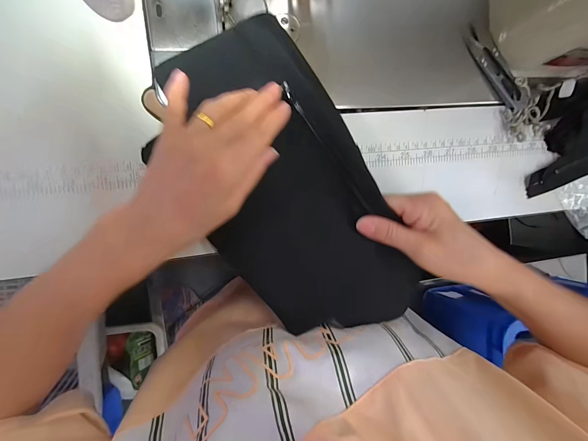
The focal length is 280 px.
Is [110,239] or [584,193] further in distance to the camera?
[584,193]

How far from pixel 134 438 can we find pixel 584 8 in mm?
479

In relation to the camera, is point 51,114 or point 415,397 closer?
point 415,397

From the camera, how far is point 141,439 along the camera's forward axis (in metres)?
0.198

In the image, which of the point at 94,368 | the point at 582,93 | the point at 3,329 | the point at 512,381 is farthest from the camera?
the point at 94,368

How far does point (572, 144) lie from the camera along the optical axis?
0.296 meters

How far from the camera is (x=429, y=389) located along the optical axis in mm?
190

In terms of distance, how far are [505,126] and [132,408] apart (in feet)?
1.426

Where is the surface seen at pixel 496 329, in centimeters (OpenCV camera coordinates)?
(30.1, 16.2, 40.9)

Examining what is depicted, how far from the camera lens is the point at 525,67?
0.280 meters

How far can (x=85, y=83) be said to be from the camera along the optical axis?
0.221m

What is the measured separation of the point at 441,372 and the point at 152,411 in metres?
0.226

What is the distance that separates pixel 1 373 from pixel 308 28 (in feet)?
1.152

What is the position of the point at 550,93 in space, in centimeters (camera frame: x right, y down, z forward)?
(27.3, -13.5, 29.3)

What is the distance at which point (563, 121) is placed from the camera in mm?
294

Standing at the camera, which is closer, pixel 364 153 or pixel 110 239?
pixel 110 239

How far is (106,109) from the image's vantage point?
225 millimetres

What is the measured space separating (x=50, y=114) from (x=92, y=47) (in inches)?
2.61

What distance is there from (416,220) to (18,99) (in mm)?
329

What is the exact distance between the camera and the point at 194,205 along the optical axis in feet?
0.579

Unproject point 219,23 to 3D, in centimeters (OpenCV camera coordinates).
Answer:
(-6.5, -17.1, 23.8)

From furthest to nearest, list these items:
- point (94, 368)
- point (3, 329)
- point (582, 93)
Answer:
point (94, 368)
point (582, 93)
point (3, 329)

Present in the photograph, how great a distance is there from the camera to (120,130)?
0.230 meters
